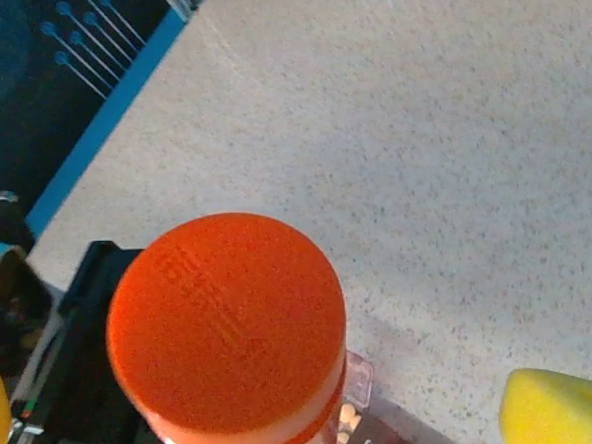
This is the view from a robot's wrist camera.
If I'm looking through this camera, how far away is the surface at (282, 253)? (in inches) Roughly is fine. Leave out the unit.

4

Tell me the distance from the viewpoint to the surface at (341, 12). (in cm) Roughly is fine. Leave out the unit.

62

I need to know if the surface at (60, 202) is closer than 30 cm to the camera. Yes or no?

no

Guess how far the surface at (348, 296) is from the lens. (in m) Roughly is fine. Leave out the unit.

0.45

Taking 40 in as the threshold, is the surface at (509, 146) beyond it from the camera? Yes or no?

no

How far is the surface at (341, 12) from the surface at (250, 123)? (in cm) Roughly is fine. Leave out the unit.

17

